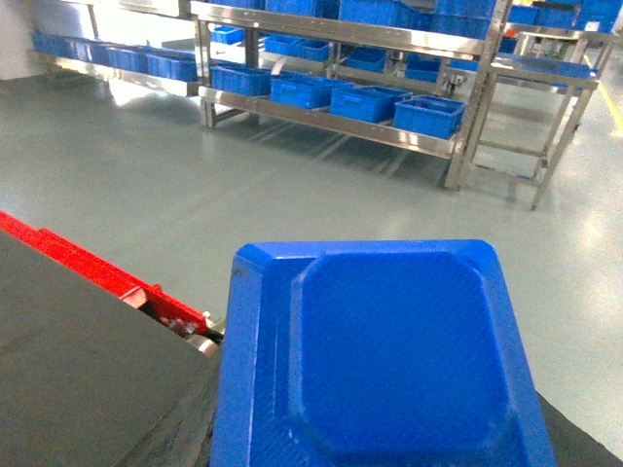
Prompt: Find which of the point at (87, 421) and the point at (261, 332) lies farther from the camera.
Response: the point at (87, 421)

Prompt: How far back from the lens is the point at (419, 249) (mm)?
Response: 70 mm

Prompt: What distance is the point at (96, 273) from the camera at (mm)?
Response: 514 mm

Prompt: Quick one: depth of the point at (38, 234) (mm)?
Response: 584 mm

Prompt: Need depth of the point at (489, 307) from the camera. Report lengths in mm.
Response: 66 mm

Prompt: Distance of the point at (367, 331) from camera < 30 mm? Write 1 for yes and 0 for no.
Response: 0

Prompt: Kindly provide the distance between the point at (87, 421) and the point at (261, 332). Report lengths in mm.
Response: 380 mm

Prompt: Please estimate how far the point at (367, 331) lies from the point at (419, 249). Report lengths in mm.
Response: 17 mm

